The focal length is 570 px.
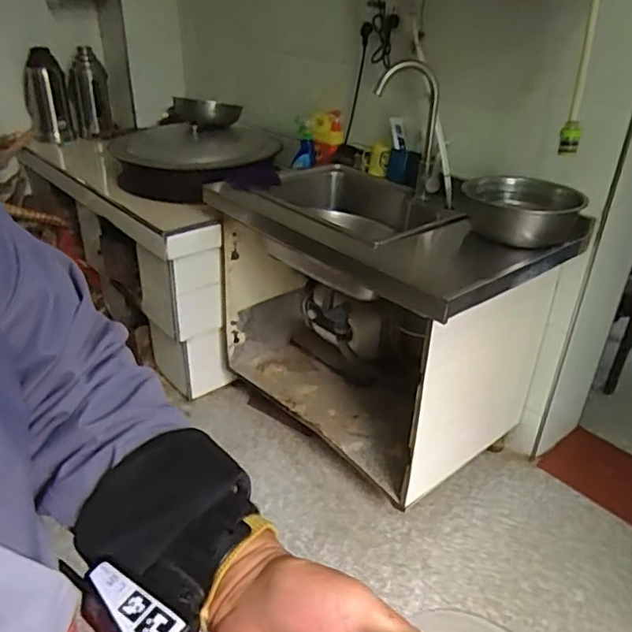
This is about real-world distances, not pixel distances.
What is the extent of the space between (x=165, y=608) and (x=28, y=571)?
71mm

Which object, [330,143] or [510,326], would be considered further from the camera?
[330,143]

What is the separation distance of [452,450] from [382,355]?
48.4cm

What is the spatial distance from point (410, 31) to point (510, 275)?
0.777 meters

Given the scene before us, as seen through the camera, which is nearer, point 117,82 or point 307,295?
point 307,295

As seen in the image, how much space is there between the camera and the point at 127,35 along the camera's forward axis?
238.7cm

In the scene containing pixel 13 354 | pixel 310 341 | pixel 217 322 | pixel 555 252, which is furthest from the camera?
pixel 310 341

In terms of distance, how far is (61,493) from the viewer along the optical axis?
13.11 inches

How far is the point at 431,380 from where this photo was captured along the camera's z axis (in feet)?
4.144

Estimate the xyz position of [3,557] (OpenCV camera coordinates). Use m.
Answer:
(-0.132, 0.102, 0.240)

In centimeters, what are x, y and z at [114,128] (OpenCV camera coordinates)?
(-89.2, -83.2, 252.1)

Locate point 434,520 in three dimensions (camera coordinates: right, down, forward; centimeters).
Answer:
(34.1, 58.7, 163.5)

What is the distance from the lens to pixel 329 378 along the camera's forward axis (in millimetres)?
1945

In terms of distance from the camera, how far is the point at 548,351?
1.672 meters

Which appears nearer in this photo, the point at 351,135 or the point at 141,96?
the point at 351,135

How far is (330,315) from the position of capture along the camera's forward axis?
196.0 cm

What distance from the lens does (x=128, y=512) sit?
317 mm

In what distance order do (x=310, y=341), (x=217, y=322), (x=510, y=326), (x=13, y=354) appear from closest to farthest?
1. (x=13, y=354)
2. (x=510, y=326)
3. (x=217, y=322)
4. (x=310, y=341)

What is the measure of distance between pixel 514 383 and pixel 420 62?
972mm

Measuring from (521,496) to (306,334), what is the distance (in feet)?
3.076

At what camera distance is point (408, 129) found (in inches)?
65.46

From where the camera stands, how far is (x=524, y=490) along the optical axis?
1.684m

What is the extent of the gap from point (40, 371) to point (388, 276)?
36.91 inches
